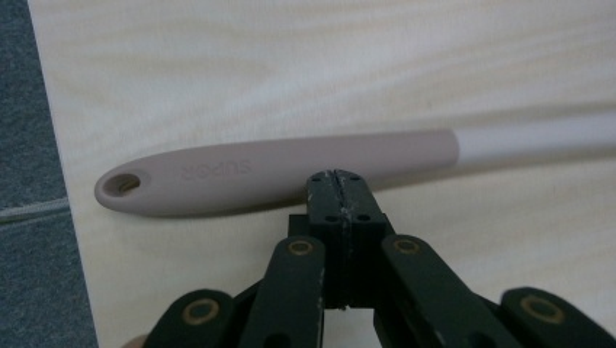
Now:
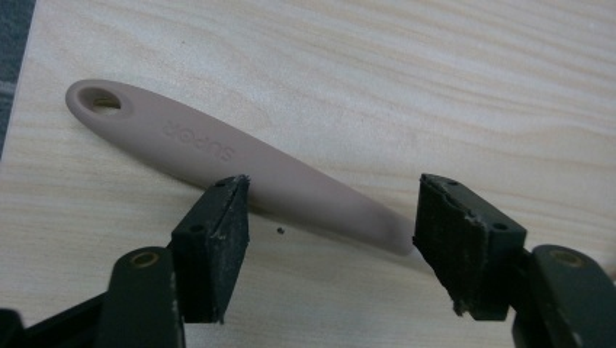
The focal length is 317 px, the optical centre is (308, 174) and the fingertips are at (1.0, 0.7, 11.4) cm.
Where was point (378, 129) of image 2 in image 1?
[377, 43]
